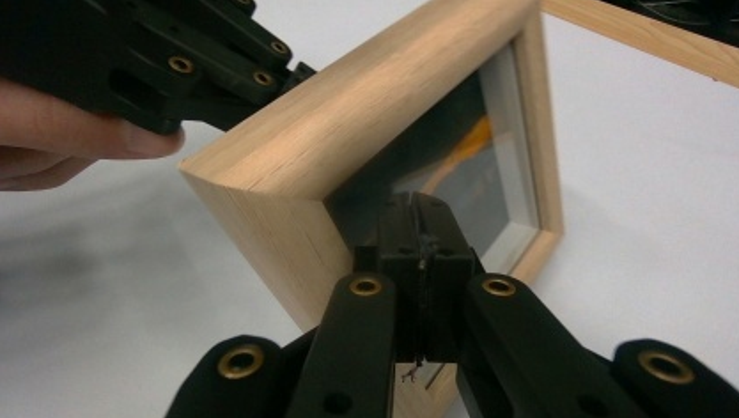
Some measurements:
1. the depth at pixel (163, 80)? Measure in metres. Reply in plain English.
Its depth is about 0.096 metres.
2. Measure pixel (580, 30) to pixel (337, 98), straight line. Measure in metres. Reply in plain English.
Straight line: 0.304 metres.
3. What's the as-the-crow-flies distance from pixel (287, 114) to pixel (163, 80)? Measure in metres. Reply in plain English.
roughly 0.037 metres
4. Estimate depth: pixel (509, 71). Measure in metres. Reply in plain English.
I'd say 0.140 metres.
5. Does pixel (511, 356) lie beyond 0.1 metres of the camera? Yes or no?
No
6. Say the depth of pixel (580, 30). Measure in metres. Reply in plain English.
Looks like 0.311 metres.
